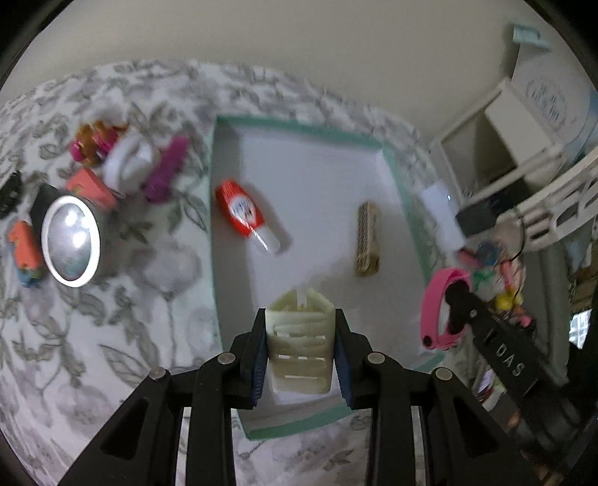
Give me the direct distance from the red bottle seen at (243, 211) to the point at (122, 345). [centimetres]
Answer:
Around 15.2 centimetres.
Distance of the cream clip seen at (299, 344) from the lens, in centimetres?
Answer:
Estimated at 9.8 centimetres.
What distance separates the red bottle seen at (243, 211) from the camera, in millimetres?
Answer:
The camera is 183 millimetres from the red bottle seen at (243, 211).
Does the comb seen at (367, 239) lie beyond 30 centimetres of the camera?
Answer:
No.
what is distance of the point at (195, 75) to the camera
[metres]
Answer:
It's roughly 0.238 metres from the lens.
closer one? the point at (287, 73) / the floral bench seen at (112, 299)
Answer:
The floral bench seen at (112, 299), by the look of it.
